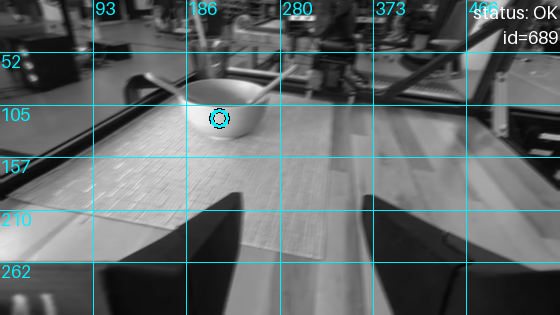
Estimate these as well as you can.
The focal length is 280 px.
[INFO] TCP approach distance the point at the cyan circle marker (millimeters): 330
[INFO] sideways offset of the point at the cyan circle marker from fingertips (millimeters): 107 left
